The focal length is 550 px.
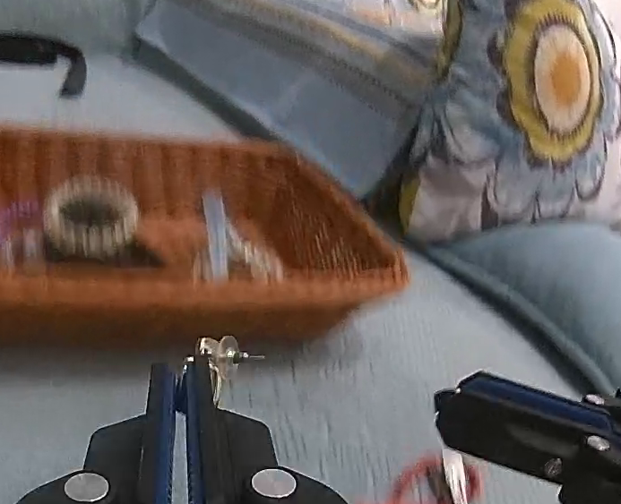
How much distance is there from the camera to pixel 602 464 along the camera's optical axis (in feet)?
0.39

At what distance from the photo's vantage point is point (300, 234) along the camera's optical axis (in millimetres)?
398

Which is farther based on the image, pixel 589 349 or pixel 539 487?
pixel 589 349

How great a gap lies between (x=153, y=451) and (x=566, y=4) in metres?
0.57

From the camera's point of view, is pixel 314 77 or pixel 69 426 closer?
pixel 69 426

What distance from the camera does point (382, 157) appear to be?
1.968ft

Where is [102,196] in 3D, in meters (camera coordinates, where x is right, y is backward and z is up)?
(-0.106, -0.268, 0.029)

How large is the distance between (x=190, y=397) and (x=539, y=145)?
49.6 centimetres

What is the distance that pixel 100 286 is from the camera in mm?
219

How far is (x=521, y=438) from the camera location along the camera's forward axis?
140mm

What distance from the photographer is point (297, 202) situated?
0.41 m

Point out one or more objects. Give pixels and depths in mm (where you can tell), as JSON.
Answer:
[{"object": "black band", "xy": [31, 48]}, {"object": "small gold earring", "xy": [217, 353]}, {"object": "clip", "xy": [215, 232], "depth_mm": 332}, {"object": "pearl bracelet", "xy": [91, 216]}, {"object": "wicker basket", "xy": [130, 317]}]

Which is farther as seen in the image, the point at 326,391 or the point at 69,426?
the point at 326,391

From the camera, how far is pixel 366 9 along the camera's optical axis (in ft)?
2.38

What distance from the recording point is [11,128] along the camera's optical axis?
0.33 m

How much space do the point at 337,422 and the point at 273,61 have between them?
592mm

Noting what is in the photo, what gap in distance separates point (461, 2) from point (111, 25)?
769 mm

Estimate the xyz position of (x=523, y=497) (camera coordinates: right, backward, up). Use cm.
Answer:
(12.9, -27.8, -13.7)
